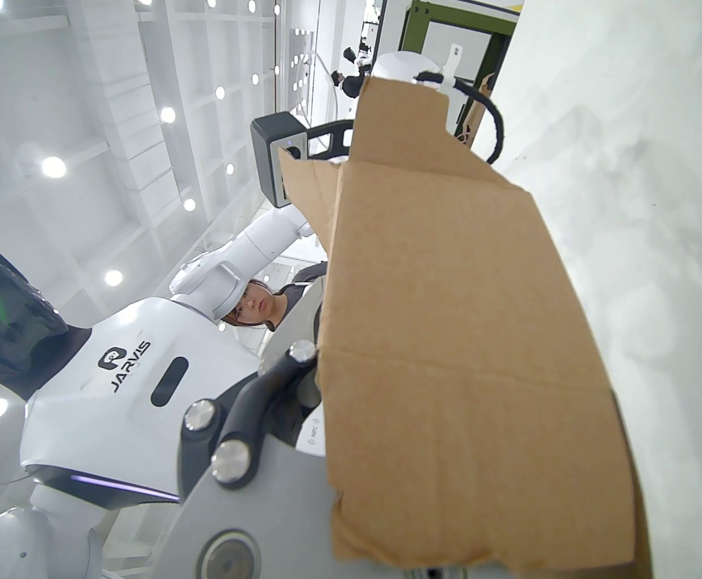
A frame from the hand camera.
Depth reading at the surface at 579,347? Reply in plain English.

Looks like 0.07 metres.

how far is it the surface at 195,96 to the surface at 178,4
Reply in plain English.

Approximately 1.31 metres.

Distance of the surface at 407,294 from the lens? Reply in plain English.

It's roughly 0.07 metres from the lens.

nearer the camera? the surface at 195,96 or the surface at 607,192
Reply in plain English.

The surface at 607,192 sits closer.

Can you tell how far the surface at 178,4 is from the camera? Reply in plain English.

Its depth is about 3.49 metres.

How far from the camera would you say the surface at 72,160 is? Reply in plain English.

Estimated at 3.15 metres.

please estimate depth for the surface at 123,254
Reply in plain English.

The camera is 4.03 metres from the surface at 123,254.

